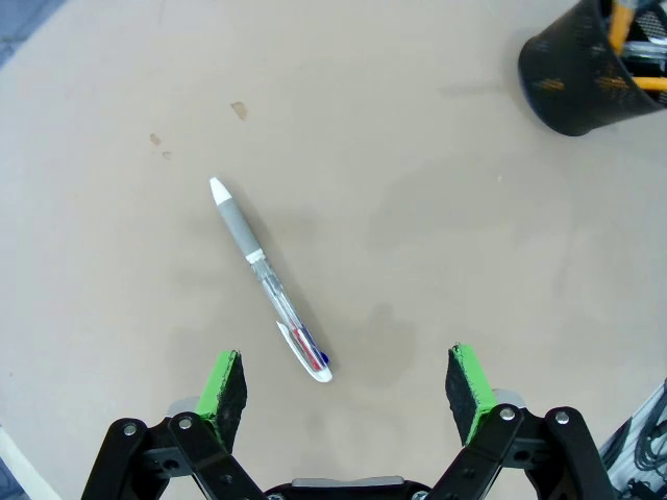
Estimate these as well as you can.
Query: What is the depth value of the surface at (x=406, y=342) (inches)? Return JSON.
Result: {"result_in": 9.2}
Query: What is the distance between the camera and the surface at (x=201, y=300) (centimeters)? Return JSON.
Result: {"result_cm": 22.7}
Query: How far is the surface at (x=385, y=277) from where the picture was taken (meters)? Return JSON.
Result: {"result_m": 0.230}
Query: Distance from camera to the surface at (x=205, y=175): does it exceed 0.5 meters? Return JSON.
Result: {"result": false}
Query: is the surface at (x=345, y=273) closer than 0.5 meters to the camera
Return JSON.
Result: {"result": true}
